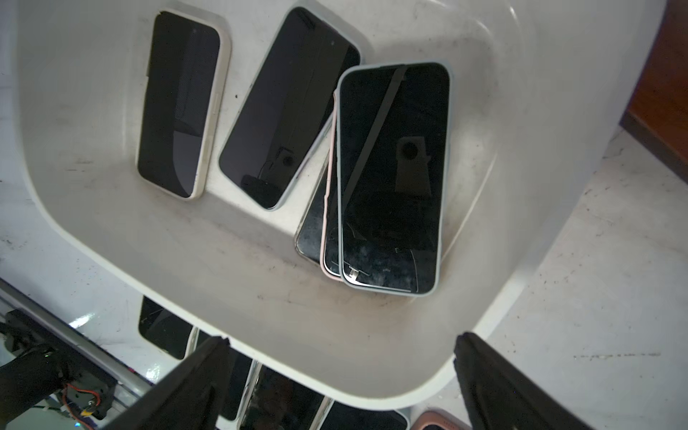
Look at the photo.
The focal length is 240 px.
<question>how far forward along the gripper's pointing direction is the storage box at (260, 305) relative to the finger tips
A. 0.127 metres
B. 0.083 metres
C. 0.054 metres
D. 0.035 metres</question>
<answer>B.</answer>
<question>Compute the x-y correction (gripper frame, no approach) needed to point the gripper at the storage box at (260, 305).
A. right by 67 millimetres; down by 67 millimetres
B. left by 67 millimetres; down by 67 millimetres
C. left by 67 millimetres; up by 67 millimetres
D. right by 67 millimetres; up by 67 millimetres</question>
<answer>B.</answer>
